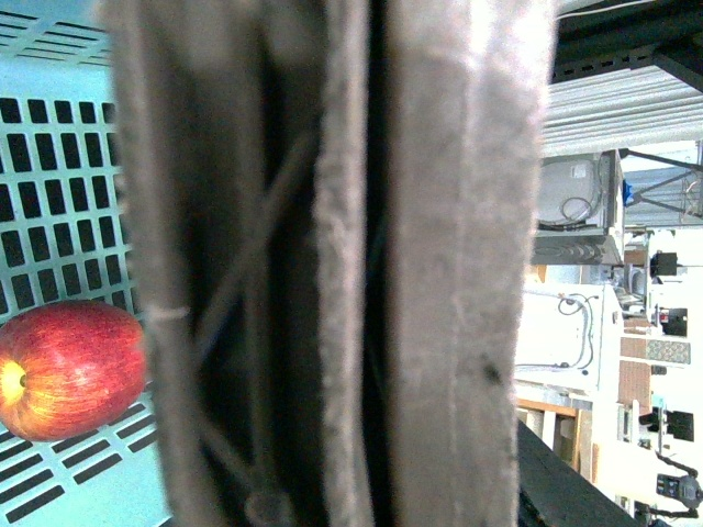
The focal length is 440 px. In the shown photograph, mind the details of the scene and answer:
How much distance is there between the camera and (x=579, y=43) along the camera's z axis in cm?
63.8

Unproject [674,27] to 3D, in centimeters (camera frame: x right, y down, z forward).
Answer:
(42.5, -31.5, 57.1)

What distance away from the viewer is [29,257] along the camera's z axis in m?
0.251

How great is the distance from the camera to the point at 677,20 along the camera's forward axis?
0.569 meters

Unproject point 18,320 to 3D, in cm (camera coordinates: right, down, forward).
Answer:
(-16.5, 2.6, 21.5)

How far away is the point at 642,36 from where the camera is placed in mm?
592

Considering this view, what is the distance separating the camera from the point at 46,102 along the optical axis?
24.5cm

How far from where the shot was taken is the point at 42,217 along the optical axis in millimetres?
254

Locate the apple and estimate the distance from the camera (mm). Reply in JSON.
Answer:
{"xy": [73, 368], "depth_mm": 210}

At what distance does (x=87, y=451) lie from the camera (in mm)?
257

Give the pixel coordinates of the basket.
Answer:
[60,77]

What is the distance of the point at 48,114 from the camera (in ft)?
0.815

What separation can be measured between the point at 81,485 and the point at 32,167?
18.3 centimetres

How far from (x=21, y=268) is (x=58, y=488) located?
0.126 m
